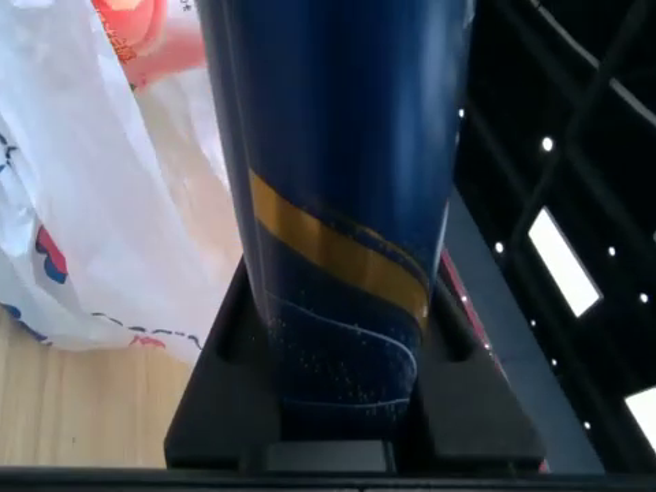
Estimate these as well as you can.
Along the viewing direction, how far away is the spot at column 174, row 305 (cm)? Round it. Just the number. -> 18
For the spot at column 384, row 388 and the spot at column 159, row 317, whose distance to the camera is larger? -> spot at column 159, row 317
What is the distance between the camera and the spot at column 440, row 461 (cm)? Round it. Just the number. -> 6
